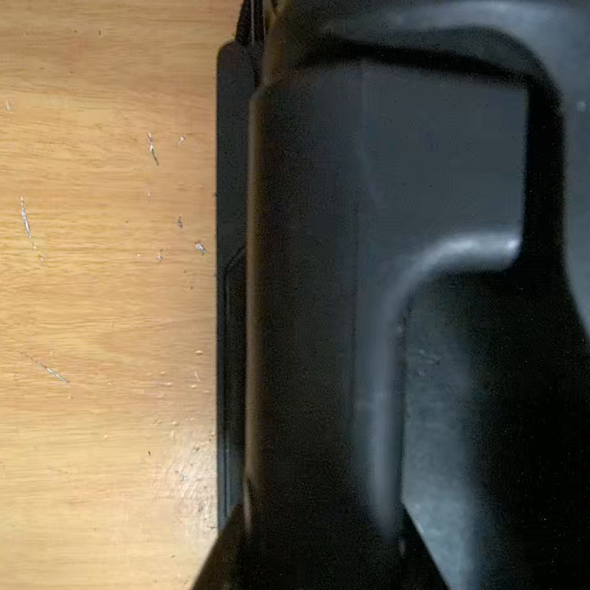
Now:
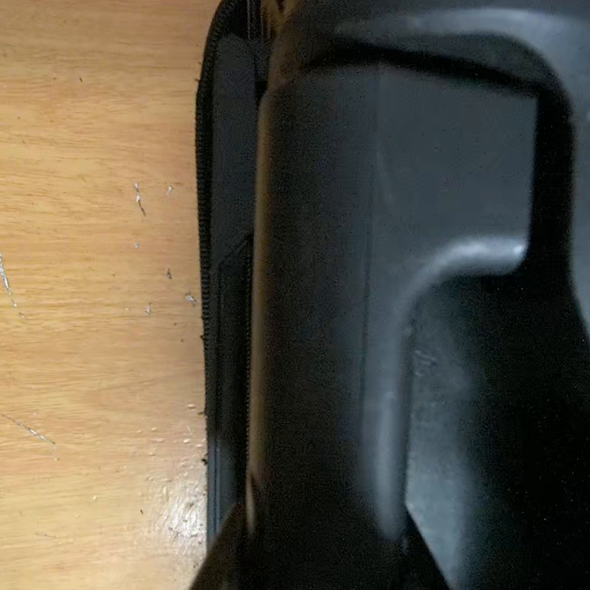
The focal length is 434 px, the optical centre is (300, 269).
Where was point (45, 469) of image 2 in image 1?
[60, 407]
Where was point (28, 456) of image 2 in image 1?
[44, 393]
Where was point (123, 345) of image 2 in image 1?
[135, 290]
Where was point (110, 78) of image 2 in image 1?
[127, 31]
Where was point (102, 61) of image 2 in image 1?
[120, 15]
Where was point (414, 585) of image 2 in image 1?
on the gripper
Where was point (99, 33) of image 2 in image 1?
out of view
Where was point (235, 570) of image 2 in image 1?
on the gripper
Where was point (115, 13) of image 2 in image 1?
out of view
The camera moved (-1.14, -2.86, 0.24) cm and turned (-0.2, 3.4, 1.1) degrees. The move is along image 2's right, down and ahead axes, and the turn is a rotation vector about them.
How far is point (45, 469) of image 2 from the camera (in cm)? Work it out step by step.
In image 1: (60, 407)
Lens distortion: small, but non-square pixels can throw off triangulation
Depth ≈ 25.2 cm
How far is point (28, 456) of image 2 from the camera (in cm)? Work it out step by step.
In image 1: (44, 393)
Lens distortion: small, but non-square pixels can throw off triangulation
Depth ≈ 25.0 cm
